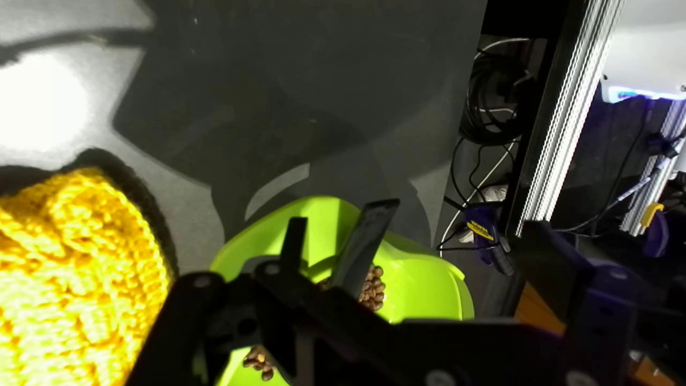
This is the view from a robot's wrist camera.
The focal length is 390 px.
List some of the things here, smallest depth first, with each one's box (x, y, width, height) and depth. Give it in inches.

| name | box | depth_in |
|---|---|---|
| yellow knitted cloth | [0, 168, 172, 218] | 7.1 |
| lime green bowl | [211, 196, 263, 190] | 12.1 |
| white electronic device | [601, 0, 85, 103] | 16.9 |
| aluminum profile | [516, 0, 108, 235] | 17.6 |
| black cable | [460, 50, 73, 96] | 27.0 |

